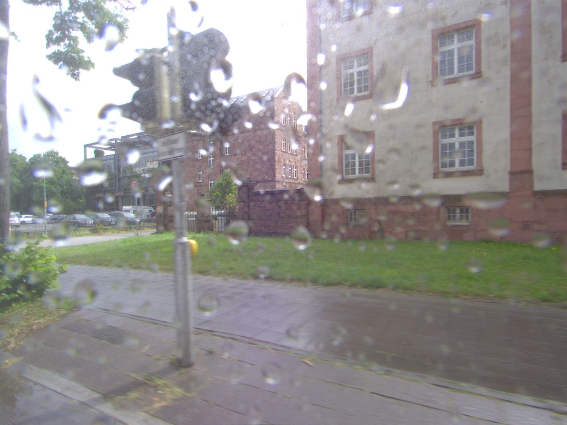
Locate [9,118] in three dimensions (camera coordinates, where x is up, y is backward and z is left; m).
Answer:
(1.44, -5.35, 4.39)

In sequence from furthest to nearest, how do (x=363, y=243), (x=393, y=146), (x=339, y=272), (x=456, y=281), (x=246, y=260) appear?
1. (x=393, y=146)
2. (x=363, y=243)
3. (x=246, y=260)
4. (x=339, y=272)
5. (x=456, y=281)

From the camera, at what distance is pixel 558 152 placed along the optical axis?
11776 millimetres

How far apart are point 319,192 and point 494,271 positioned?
9641mm

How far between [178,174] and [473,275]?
61551mm

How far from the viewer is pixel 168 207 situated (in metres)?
20.3

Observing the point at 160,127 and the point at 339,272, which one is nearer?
the point at 160,127

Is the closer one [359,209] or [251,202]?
[359,209]

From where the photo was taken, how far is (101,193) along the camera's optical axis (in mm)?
74675

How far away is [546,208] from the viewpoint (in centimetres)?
1190

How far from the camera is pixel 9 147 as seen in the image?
5303mm

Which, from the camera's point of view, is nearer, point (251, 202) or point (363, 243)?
point (363, 243)

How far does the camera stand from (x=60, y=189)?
68.0 metres

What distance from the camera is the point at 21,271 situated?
5162mm

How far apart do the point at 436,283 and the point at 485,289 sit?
26.4 inches

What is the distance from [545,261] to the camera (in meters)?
7.12

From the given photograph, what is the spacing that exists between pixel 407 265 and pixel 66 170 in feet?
277

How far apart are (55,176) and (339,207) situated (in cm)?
7349

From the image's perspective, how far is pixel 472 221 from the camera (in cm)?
1289

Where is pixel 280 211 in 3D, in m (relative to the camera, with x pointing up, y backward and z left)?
(0.05, -16.46, 0.15)

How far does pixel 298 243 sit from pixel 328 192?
4027 millimetres

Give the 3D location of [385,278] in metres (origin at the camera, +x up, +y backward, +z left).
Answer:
(-1.12, -6.29, -1.81)

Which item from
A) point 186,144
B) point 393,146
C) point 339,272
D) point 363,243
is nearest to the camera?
point 186,144
